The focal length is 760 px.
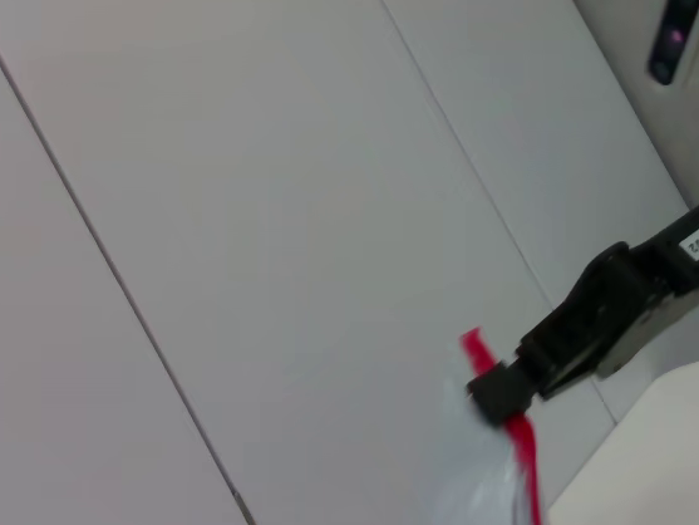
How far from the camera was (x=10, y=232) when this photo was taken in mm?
394

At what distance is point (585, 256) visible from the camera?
66.9 centimetres

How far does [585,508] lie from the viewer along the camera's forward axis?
544 mm

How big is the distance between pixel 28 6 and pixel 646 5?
54.5cm

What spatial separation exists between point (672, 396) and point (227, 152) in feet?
1.378

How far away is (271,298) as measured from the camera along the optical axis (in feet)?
1.568

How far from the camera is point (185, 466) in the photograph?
0.413m

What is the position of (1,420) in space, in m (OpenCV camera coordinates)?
(-0.164, 0.074, 0.365)

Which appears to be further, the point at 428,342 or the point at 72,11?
the point at 428,342

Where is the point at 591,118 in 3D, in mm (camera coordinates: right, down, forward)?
(233, -138, 738)

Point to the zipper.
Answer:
(528,464)

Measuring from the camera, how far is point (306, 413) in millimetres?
468

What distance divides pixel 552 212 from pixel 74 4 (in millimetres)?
410

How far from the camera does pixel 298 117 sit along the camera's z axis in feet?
1.761

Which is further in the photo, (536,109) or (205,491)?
(536,109)

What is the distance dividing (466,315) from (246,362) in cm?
19.1

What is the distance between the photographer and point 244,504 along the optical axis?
427mm

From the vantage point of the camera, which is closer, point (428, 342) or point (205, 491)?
point (205, 491)
